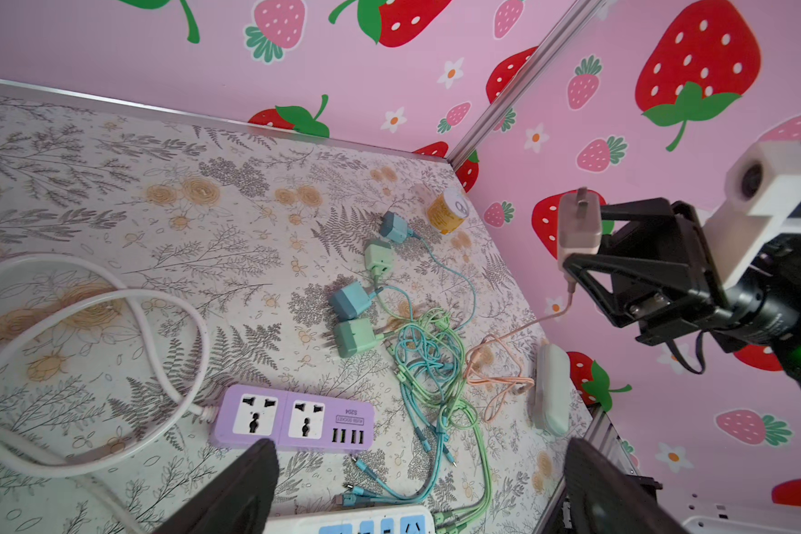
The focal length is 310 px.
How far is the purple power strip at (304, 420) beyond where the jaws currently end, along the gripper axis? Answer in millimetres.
165

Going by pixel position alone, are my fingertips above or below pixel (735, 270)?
below

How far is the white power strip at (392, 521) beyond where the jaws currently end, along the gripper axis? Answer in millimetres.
124

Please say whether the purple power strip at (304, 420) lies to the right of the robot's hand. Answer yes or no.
no

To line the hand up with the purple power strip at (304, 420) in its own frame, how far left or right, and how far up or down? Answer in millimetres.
left: 122; down: 179

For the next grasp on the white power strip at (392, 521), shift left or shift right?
left

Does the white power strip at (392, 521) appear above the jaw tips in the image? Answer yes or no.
no

